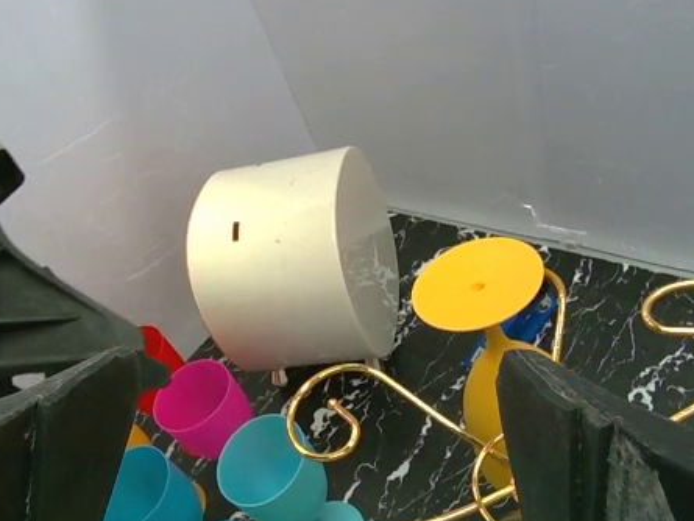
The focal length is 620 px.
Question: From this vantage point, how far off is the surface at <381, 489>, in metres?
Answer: about 0.628 m

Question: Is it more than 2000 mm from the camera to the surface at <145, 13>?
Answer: no

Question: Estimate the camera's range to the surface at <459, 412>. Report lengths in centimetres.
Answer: about 66.2 cm

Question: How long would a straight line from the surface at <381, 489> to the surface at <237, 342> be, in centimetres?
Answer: about 21.7 cm

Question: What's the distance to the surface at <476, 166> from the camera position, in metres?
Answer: about 0.829 m

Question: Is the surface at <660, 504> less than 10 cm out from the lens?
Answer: yes

